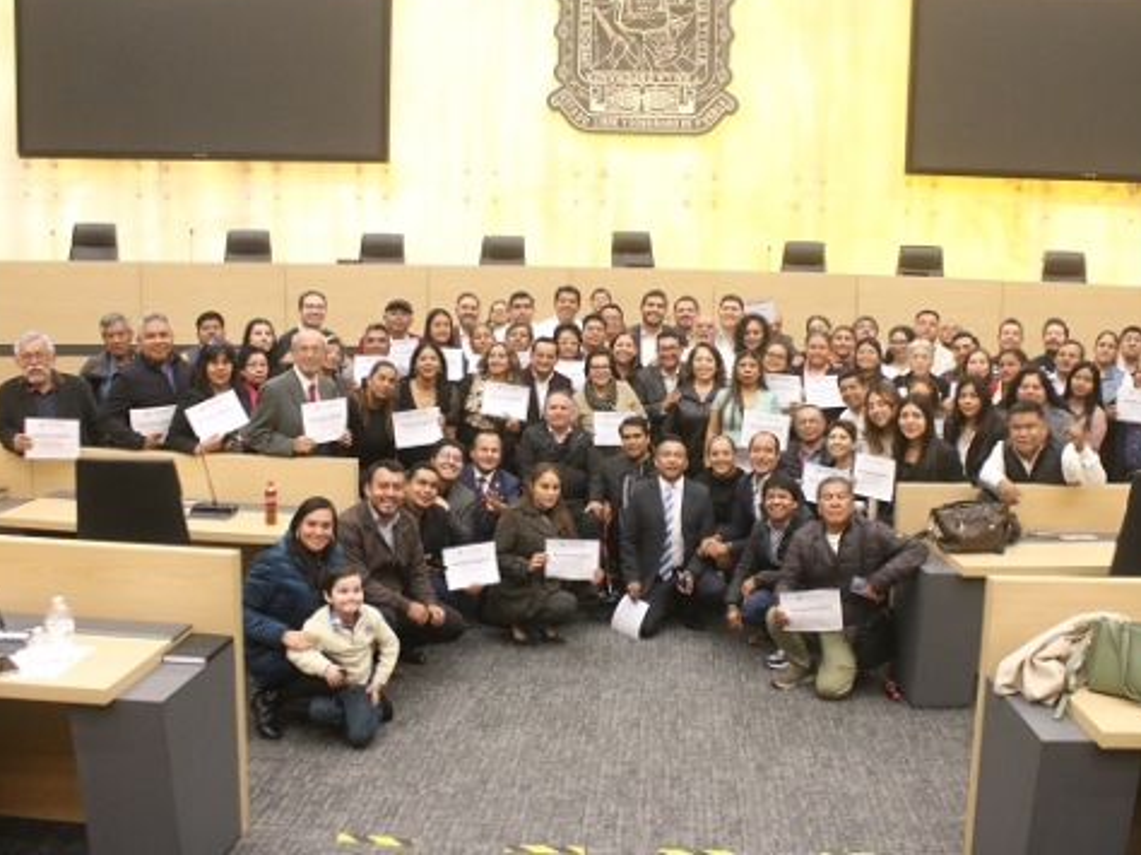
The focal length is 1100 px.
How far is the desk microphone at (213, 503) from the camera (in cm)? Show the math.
Edges: (204, 453), (204, 517)
True size parallel to the image plane ≈ 32.7 cm
Apparent size = 517 − 453 = 64 px
Depth = focal length × true size ÷ apparent size = 1100 × 32.7 ÷ 64 = 562.0 cm
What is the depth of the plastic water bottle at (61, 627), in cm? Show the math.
Edges: (59, 595), (59, 652)
True size parallel to the image plane ≈ 19.0 cm
Apparent size = 652 − 595 = 57 px
Depth = focal length × true size ÷ apparent size = 1100 × 19.0 ÷ 57 = 366.7 cm
